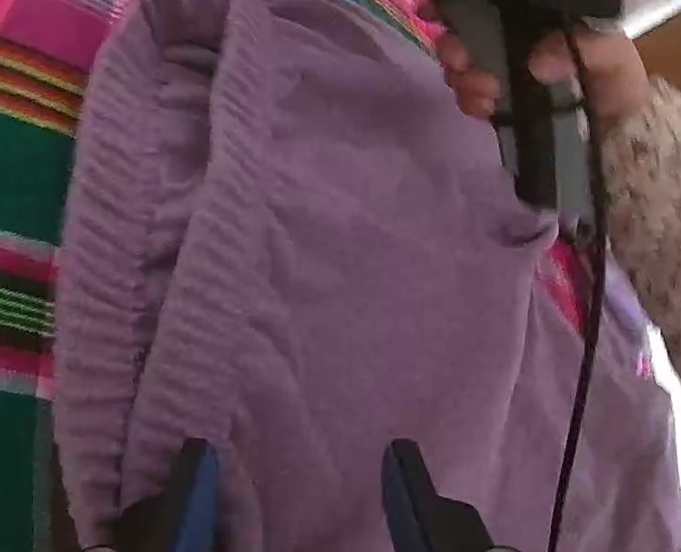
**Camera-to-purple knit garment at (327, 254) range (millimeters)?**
185 millimetres

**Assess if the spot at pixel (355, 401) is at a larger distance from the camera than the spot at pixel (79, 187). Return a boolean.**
true

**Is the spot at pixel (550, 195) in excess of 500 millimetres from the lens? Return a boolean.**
false

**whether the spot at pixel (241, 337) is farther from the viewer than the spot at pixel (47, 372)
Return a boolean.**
true

